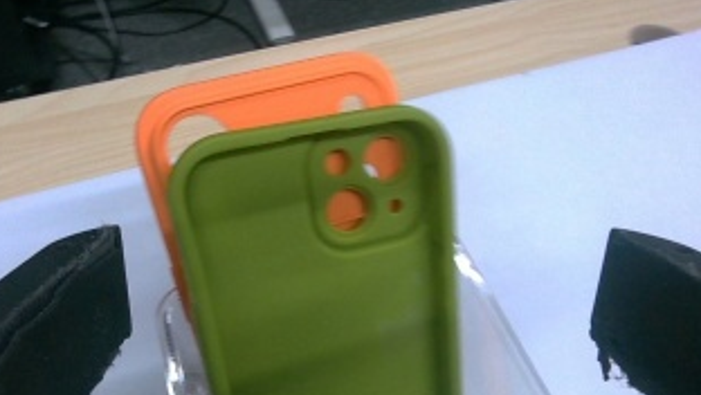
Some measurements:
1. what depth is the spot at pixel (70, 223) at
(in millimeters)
241 mm
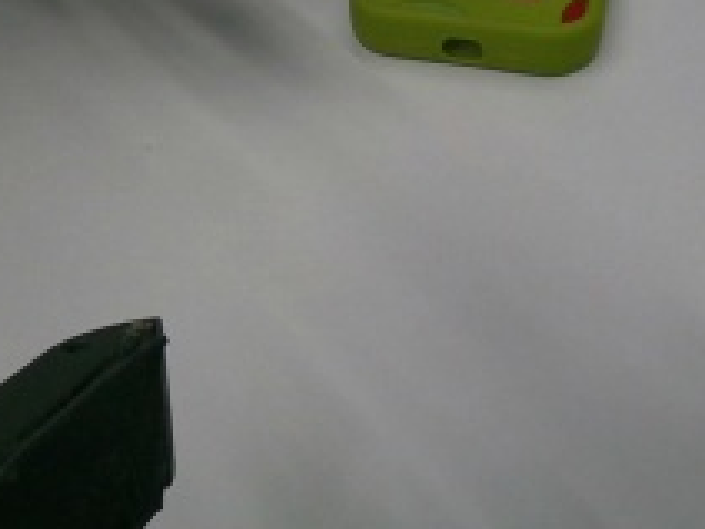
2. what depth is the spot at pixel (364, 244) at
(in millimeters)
179 mm
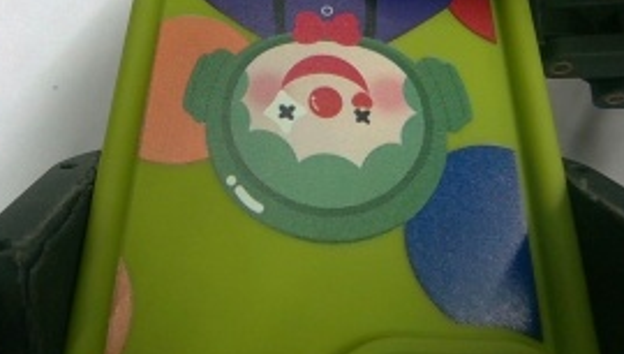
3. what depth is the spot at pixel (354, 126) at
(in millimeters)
77 mm
